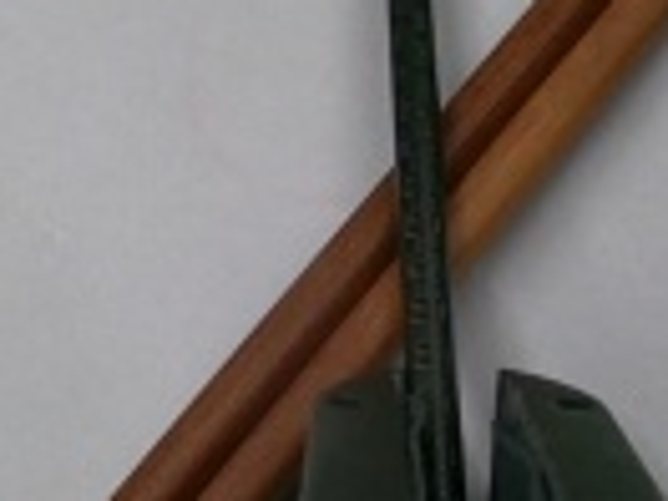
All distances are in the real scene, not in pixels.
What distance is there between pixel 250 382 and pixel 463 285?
0.091 ft

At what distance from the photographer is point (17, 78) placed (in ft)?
0.464

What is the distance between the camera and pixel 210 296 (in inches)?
4.92

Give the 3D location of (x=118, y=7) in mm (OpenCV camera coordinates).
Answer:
(-28, -31, 145)

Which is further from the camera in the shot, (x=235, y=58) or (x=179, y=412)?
(x=235, y=58)

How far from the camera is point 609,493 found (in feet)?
0.249

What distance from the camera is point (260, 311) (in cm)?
12.3

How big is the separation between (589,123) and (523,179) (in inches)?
0.54

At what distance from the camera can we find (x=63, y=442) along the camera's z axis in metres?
0.118

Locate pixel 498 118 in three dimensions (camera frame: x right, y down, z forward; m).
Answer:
(0.019, -0.015, 0.127)

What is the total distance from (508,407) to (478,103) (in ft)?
0.148

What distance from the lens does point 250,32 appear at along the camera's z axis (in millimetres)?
142

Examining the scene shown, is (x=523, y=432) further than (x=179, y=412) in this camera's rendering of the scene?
No

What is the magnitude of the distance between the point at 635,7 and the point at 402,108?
0.030 meters

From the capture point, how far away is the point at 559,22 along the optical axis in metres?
0.130

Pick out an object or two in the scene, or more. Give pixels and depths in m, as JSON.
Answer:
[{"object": "black chopstick", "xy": [417, 154], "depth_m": 0.120}]

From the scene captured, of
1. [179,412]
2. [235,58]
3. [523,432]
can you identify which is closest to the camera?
[523,432]

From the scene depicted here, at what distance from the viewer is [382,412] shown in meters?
0.090
